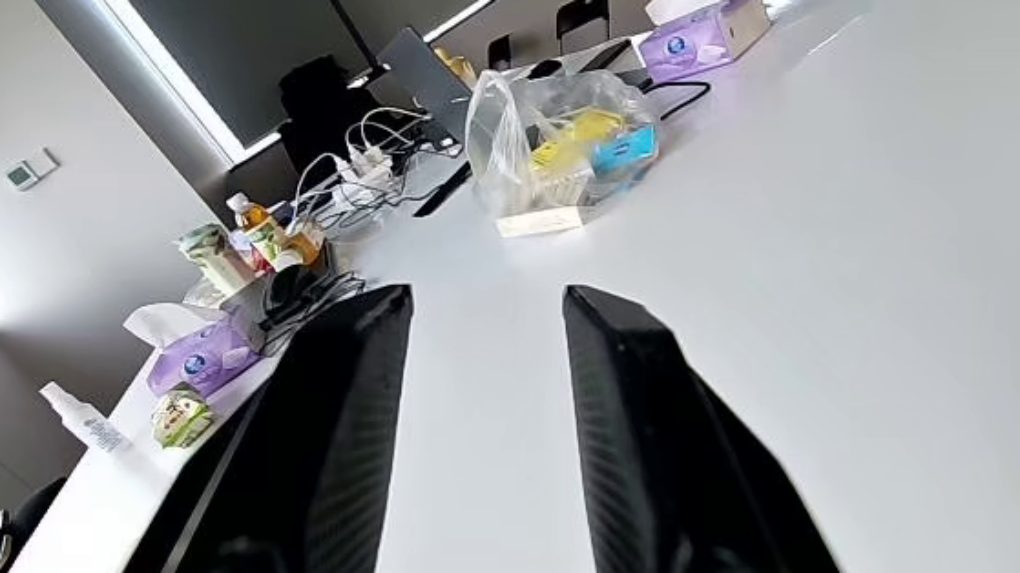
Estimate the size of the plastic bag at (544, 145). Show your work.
Actual span ~ 18.7 cm
Edges: (468, 145), (657, 145)
Span in pixels = 657 - 468 = 189 px
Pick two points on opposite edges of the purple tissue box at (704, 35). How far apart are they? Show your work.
Actual span ~ 6.9 cm
Edges: (694, 13), (719, 64)
Span in pixels = sqrt((719 - 694)**2 + (64 - 13)**2) = 57 px
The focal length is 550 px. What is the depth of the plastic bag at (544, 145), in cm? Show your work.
Depth = focal length * actual span / span in pixels = 550 * 18.7 / 189 = 54.4 cm
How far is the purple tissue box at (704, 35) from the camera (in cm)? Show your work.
Depth = focal length * actual span / span in pixels = 550 * 6.9 / 57 = 66.6 cm
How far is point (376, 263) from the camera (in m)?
0.795
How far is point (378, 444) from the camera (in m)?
0.075
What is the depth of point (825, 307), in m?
0.282
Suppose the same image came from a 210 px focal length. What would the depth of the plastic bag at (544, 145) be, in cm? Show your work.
Depth = focal length * actual span / span in pixels = 210 * 18.7 / 189 = 20.8 cm
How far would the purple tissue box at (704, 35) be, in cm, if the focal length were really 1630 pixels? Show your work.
Depth = focal length * actual span / span in pixels = 1630 * 6.9 / 57 = 197.3 cm
